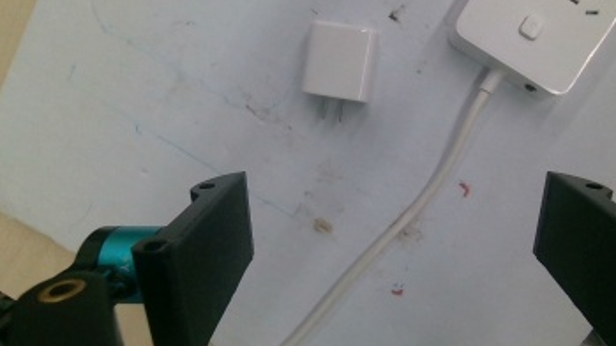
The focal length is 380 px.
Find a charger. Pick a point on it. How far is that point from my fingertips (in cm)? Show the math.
Where the fingertips would meet: at (394, 197), depth ≈ 11.2 cm
Charger: at (339, 60), depth ≈ 25.4 cm
Ahead = object depth - fingertip depth = 25.4 - 11.2 = 14.2 cm
Right of the fingertips ≈ -2.4 cm
Down from the fingertips ≈ -8.8 cm
Distance = √(ahead² + right² + down²) = √(14.2² + (-2.4)² + (-8.8)²) = 16.9 cm
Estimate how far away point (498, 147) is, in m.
0.281
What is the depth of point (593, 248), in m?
0.086
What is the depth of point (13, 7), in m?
0.298
